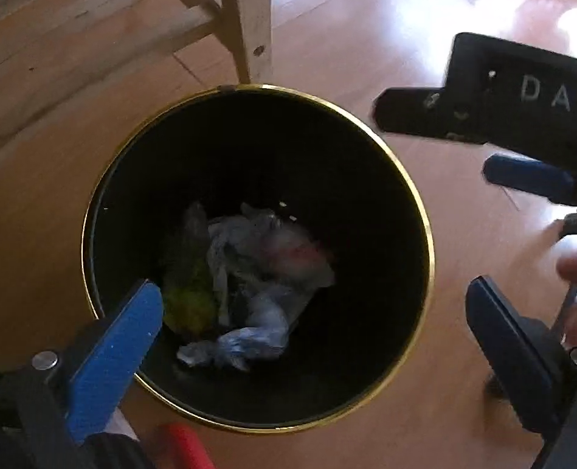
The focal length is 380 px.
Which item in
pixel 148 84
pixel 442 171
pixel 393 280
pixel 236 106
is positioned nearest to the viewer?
pixel 236 106

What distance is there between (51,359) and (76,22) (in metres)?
0.384

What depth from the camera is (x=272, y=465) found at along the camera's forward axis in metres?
0.456

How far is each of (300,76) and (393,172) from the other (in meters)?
0.418

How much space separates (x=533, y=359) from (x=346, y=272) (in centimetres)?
34.7

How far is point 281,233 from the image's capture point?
0.436m

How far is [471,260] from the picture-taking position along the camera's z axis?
23.99 inches

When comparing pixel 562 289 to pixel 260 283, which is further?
pixel 562 289

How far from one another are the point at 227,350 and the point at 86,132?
0.376 m

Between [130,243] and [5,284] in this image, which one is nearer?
[130,243]

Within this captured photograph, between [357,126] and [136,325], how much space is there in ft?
0.787

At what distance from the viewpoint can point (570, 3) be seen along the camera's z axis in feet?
3.984

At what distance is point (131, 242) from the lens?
289 millimetres

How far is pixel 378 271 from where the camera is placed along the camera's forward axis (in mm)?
363

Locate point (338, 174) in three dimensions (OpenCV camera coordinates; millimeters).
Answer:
(47, -55, 341)

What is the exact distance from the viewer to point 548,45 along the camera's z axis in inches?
37.73

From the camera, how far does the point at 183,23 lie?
31.2cm

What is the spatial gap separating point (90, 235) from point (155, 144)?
9.3cm

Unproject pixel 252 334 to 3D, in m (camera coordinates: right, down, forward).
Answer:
(-0.039, 0.108, 0.394)

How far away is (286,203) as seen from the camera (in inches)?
16.53

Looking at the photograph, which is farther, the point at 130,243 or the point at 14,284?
the point at 14,284

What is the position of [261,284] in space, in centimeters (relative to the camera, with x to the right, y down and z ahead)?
(-3.1, 5.7, 42.5)

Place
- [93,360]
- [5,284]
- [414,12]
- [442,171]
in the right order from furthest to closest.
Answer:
[414,12] → [442,171] → [5,284] → [93,360]
